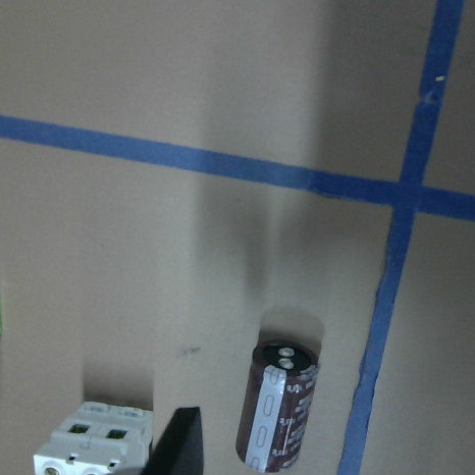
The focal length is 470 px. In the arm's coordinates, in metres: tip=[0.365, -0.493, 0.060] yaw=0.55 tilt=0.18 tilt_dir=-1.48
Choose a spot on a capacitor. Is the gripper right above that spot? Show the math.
Capacitor: at (279, 409)
Going straight down, the gripper lands at: (342, 335)
Gap right in the picture ≈ -0.026 m
Gap up in the picture ≈ -0.019 m
Picture right, in the arm's axes = (cos(yaw), sin(yaw)) = (cos(0.55), sin(0.55)) = (0.853, 0.523)
Picture up, in the arm's axes = (-sin(yaw), cos(yaw)) = (-0.523, 0.853)
Move = gap right · picture right + gap up · picture up = -0.026 · (0.853, 0.523) + (-0.019) · (-0.523, 0.853) = (-0.012, -0.030) m
New position = tip + move = (0.365, -0.493) + (-0.012, -0.030) = (0.353, -0.523) m
Length of the move = √((-0.012)² + (-0.030)²) = 0.032 m
Lined up (within 0.02 m)? 0.032 ≥ 0.02, so no
